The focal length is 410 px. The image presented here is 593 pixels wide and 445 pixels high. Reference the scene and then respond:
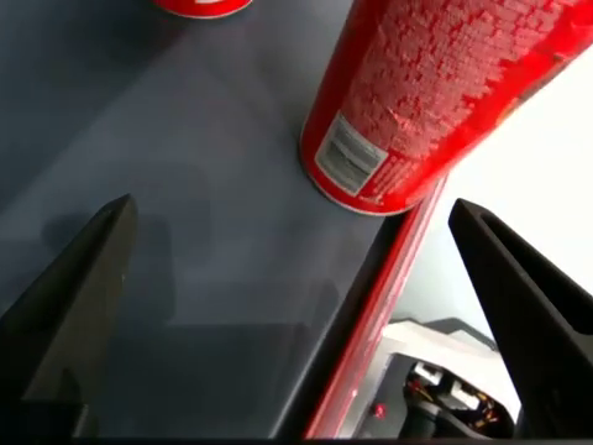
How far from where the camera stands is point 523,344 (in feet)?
0.311

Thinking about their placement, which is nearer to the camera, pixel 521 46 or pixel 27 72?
pixel 521 46

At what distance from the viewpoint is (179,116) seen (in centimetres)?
18.6

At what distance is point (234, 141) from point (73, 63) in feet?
0.283

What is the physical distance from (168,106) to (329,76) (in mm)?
81

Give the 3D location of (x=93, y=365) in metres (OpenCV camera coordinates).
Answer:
(-0.046, 0.033, 0.088)

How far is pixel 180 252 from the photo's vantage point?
161 mm

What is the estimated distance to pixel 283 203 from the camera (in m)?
0.179

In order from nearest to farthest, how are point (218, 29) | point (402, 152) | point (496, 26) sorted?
point (496, 26)
point (402, 152)
point (218, 29)

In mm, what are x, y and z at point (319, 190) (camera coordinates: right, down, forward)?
(10, -14, 185)

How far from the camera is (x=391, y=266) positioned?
0.179 metres

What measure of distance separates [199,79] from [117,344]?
0.418 feet

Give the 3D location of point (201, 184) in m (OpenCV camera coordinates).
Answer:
(-0.042, -0.016, 0.175)

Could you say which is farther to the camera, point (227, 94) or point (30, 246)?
point (227, 94)

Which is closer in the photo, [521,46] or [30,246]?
[521,46]

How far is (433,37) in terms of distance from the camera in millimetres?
106

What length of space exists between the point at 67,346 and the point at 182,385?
0.245ft

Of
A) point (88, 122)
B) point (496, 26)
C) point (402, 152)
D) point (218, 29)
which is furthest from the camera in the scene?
point (218, 29)

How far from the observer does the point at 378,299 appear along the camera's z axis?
17.2 cm

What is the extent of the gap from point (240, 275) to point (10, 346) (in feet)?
0.319

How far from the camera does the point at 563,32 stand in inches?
3.75

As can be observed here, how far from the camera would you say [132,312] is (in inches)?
5.84

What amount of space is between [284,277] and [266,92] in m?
0.095
